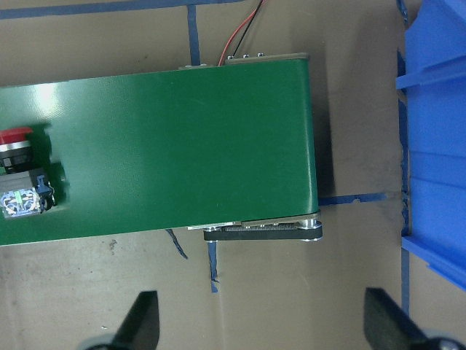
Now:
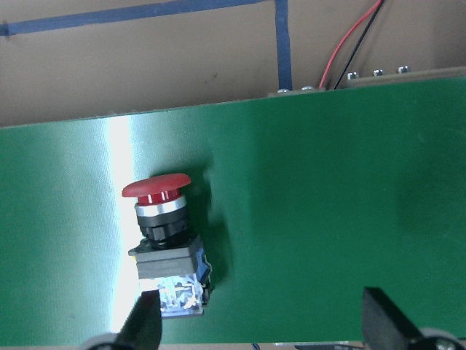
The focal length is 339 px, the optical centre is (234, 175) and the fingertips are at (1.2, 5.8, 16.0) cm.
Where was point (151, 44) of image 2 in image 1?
[97, 32]
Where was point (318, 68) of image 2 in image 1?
[218, 53]
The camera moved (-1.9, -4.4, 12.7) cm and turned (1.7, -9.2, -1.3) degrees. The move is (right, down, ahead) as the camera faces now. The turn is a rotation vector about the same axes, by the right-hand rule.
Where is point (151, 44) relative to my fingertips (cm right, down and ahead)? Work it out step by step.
Same point in image 1: (97, 32)
Lens distortion: small, but there's too little parallax to triangulate reliably
Depth by eye ≈ 27.8 cm
Right of the camera = (x - centre x) × depth / focal length = (151 - 234) × 27.8 / 339 = -6.8 cm
Down from the camera = (y - centre y) × depth / focal length = (44 - 175) × 27.8 / 339 = -10.7 cm
Offset = (right, down, depth) - fingertips = (-6.8, -10.7, 27.8) - (1.2, 5.8, 16.0) = (-8.0, -16.5, 11.8) cm
Would closing now pinch that exact spot? no
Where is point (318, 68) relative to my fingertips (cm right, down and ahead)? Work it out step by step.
Same point in image 1: (218, 53)
Lens distortion: small
With the camera's turn undone = (218, 53) rotated by (-1.7, 9.2, 1.3) degrees = (275, 64)
Shift in x = 275 - 318 = -43 px
Pixels from centre = 275 - 234 = 41 px
Depth = (focal length × move right - pixels from centre × move ahead) / shift = (339 × (-1.9) - 41 × 12.7) / (-43) = (-644.1 - 520.7) / (-43) = -1164.8 / (-43) = 27.1 cm
Right of the camera = (x - centre x) × depth / focal length = (318 - 234) × 27.1 / 339 = 6.7 cm
Down from the camera = (y - centre y) × depth / focal length = (68 - 175) × 27.1 / 339 = -8.6 cm
Offset = (right, down, depth) - fingertips = (6.7, -8.6, 27.1) - (1.2, 5.8, 16.0) = (5.5, -14.4, 11.1) cm
Would closing now pinch that exact spot? no
